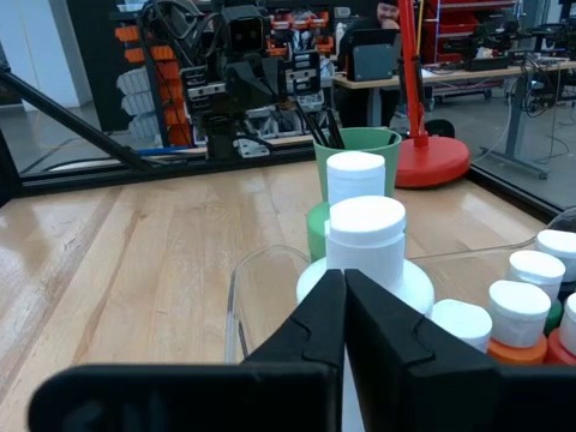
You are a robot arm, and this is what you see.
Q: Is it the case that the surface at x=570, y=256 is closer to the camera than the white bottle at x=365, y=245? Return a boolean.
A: false
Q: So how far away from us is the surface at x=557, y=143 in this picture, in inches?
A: about 125.8 in
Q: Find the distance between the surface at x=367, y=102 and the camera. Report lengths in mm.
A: about 2491 mm
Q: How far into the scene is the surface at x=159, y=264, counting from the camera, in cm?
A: about 43.3 cm
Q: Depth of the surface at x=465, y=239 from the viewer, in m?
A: about 0.424 m
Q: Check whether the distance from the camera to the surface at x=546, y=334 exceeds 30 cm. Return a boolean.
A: false
